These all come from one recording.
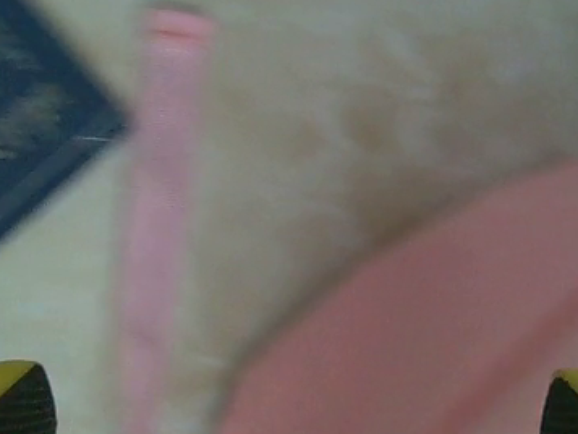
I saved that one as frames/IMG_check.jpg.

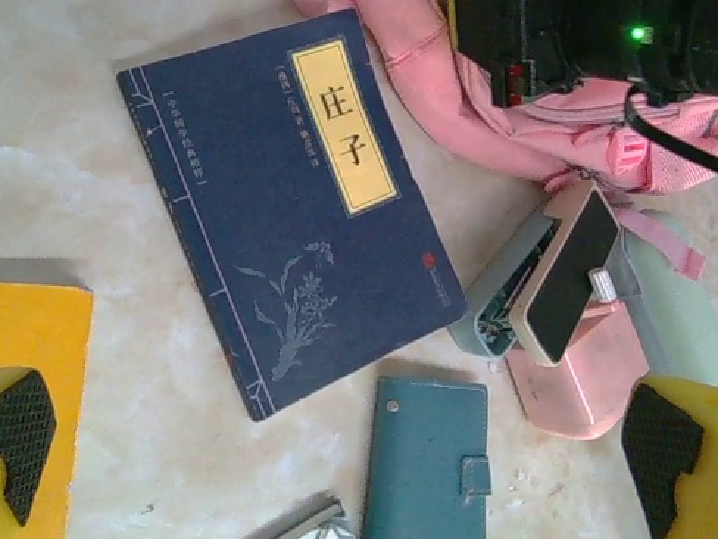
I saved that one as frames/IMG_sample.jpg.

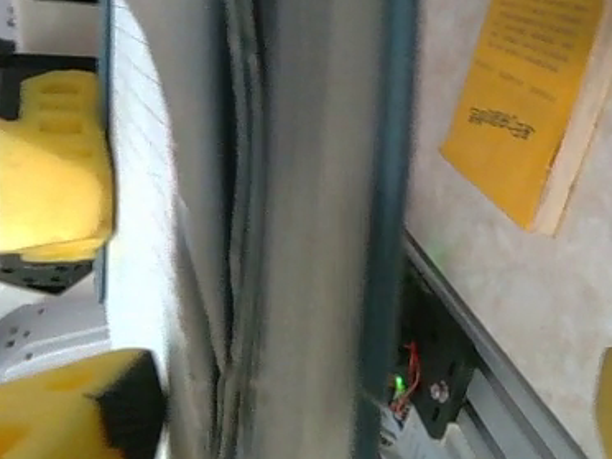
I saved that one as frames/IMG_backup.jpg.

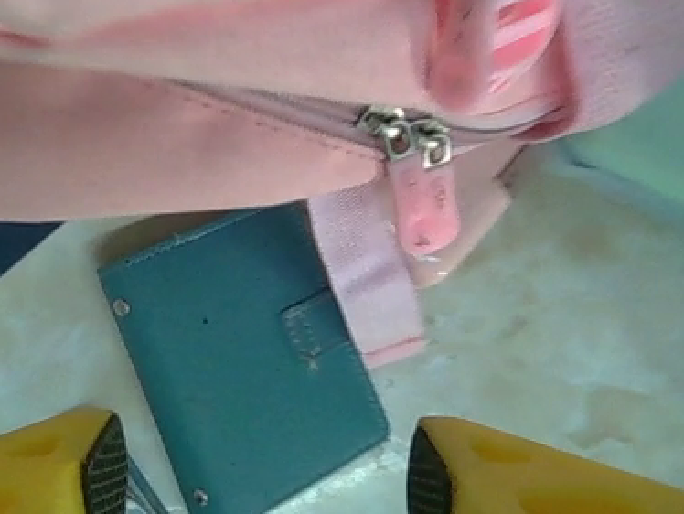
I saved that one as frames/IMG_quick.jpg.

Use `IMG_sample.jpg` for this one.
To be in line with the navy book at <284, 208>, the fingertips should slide 2.7 centimetres to the left.
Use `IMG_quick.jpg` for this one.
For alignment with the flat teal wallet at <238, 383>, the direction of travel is left.
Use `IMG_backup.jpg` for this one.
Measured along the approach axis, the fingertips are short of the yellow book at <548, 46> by 29.1 centimetres.
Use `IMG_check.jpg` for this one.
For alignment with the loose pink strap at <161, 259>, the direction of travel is left.
